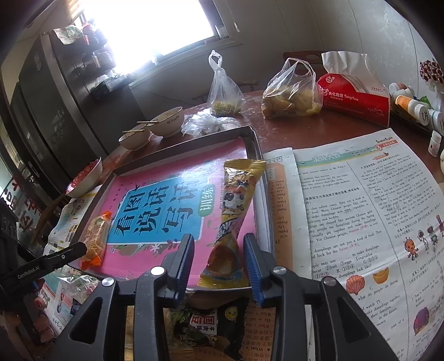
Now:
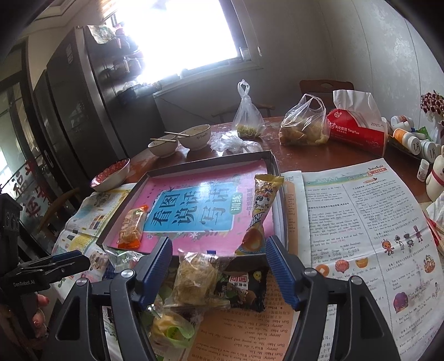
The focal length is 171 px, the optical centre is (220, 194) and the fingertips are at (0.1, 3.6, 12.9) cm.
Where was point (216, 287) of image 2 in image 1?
[175, 329]
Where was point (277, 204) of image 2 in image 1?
[261, 196]
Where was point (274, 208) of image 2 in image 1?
[256, 203]
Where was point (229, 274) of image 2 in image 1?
[191, 310]
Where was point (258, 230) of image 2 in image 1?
[228, 248]
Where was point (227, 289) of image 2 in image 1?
[191, 330]
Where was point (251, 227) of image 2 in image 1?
[218, 242]
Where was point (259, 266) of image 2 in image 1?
[234, 298]
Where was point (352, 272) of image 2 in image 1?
[368, 292]
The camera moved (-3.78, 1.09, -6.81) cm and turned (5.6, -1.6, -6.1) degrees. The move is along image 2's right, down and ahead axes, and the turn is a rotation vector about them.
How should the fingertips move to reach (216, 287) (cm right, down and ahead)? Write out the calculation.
Match in image 1: (175, 329)
Lens distortion: too large to triangulate
Estimated depth ≈ 15.4 cm
Right of the camera ≈ -0.4 cm
Down from the camera ≈ 9.4 cm
From the fingertips = (right, down, depth) - fingertips = (-0.4, 9.4, 15.4) - (0.1, 3.6, 12.9) = (-0.5, 5.8, 2.5) cm
Between the fingers? no
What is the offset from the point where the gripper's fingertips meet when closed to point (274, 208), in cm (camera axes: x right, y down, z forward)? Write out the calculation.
Match in image 1: (256, 203)
Lens distortion: small
With the camera's turn undone = (256, 203) rotated by (-5.6, 1.6, 6.1) degrees = (259, 224)
Parallax in y = 224 - 208 = 16 px
Pixels from centre = 224 - 194 = 30 px
Depth = (focal length × move down - pixels from centre × move ahead) / parallax = (171 × 1.09 - 30 × (-6.81)) / 16 = (186.39 - (-204.3)) / 16 = 390.69 / 16 = 24.4 cm
Right of the camera ≈ 8.0 cm
Down from the camera ≈ 2.1 cm
From the fingertips = (right, down, depth) - fingertips = (8.0, 2.1, 24.4) - (0.1, 3.6, 12.9) = (7.9, -1.5, 11.5) cm
Between the fingers? no
